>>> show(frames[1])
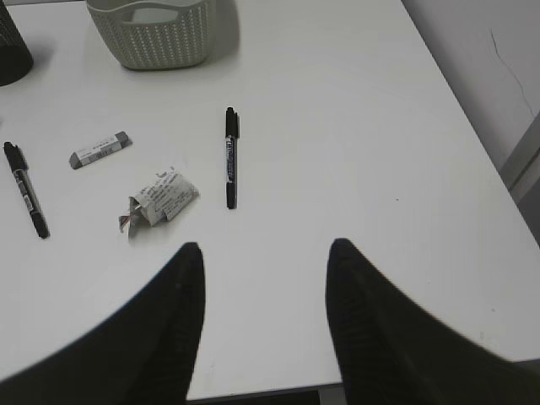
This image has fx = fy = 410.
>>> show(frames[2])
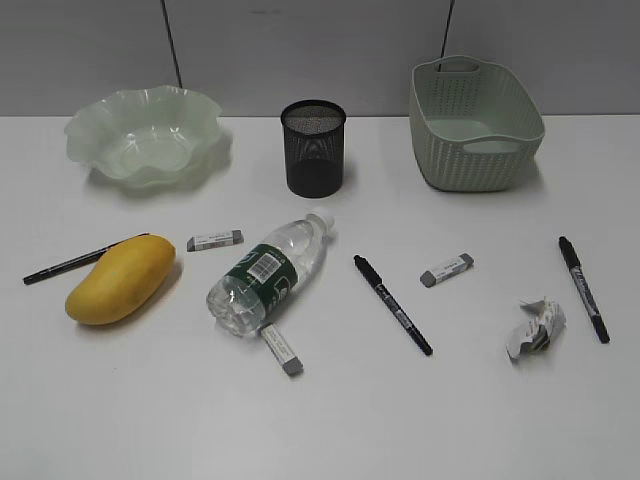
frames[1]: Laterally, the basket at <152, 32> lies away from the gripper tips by 12.6 centimetres left.
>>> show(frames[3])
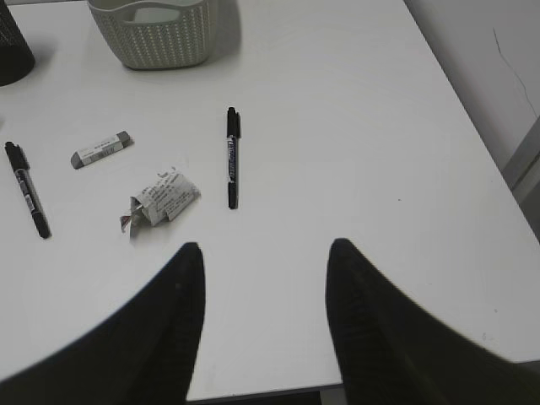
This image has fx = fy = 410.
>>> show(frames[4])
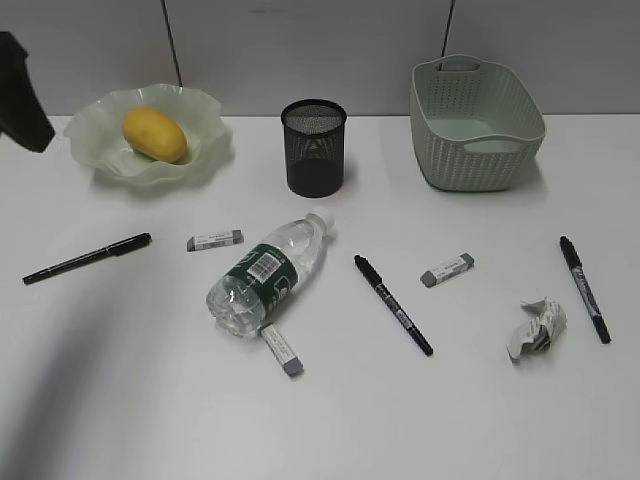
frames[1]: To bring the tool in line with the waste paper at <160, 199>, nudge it left.
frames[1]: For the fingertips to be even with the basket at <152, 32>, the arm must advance 41.9 centimetres.
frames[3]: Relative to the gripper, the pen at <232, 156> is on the left.
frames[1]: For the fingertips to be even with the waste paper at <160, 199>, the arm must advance 24.0 centimetres.
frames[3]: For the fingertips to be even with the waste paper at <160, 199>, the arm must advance 23.7 centimetres.
